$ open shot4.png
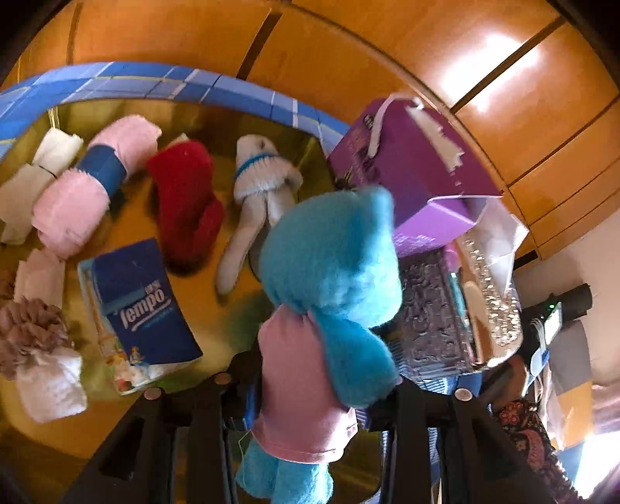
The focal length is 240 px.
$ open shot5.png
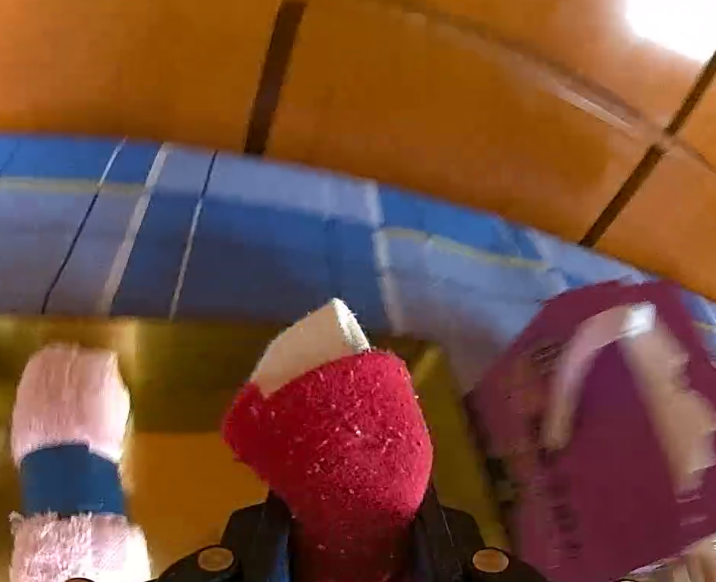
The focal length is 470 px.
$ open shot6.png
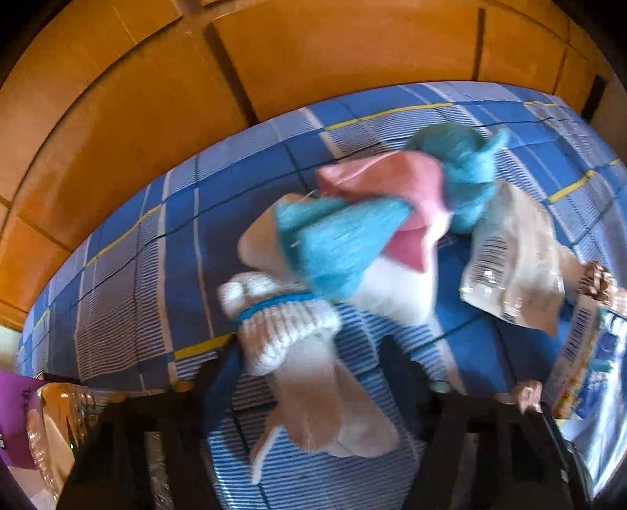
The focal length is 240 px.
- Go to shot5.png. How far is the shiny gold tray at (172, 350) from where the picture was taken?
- Its depth is about 0.20m.
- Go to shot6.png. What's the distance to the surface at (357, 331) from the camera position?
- Roughly 0.13m from the viewpoint.
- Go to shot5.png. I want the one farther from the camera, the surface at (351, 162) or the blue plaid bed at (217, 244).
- The surface at (351, 162) is the more distant one.
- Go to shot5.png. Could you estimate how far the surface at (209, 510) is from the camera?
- About 0.19m from the camera.
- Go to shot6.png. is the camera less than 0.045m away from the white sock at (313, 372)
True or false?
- False.
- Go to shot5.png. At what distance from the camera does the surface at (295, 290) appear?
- Estimated at 0.29m.
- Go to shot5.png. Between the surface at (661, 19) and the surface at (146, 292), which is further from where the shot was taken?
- It would be the surface at (661, 19).
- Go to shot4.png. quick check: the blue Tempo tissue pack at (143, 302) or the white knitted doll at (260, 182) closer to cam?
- The blue Tempo tissue pack.
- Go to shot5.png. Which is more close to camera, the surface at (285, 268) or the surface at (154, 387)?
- I'd say the surface at (154, 387).
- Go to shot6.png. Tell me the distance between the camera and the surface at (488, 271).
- Roughly 0.11m from the viewpoint.
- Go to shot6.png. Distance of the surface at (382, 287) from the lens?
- Roughly 0.10m from the viewpoint.
